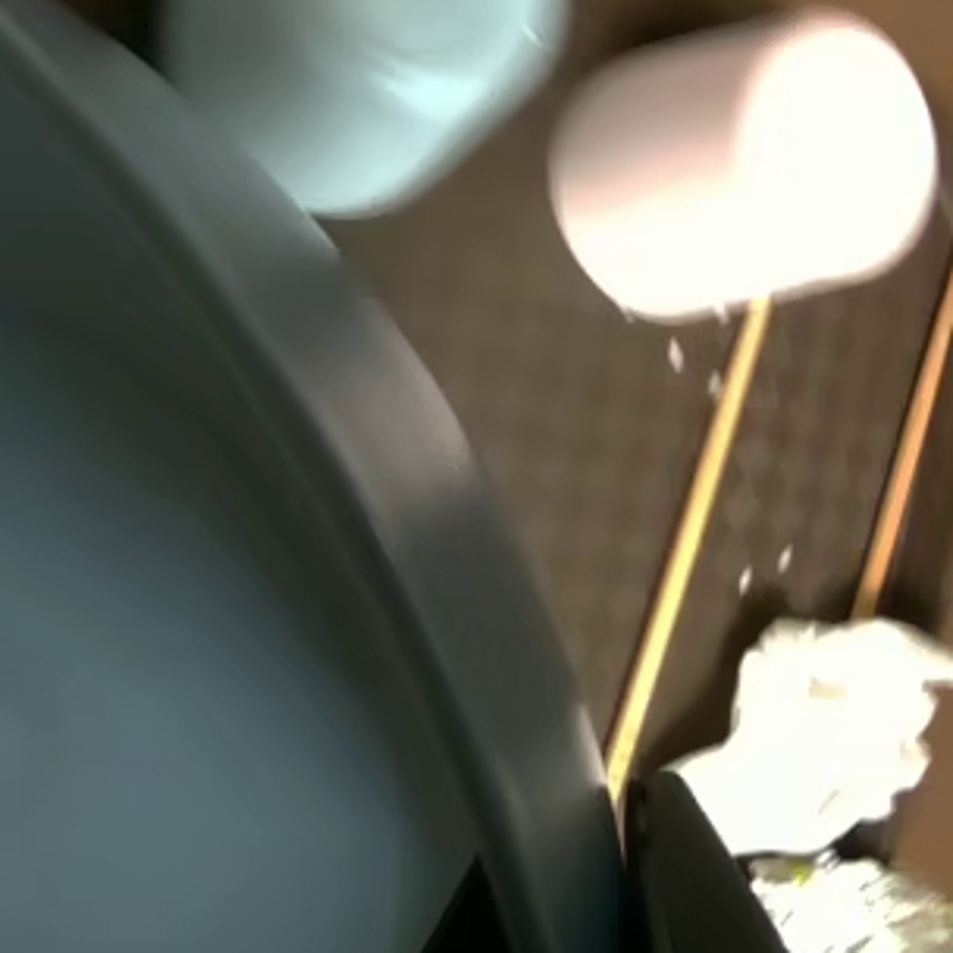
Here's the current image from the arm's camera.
Figure out the length of the small white cup. Reply in plain English.
Looks like 103 mm.
Do you know how wide the small white cup is? Reply in plain English.
About 65 mm across.
Depth to the small white cup, please. Reply in plain English.
Roughly 228 mm.
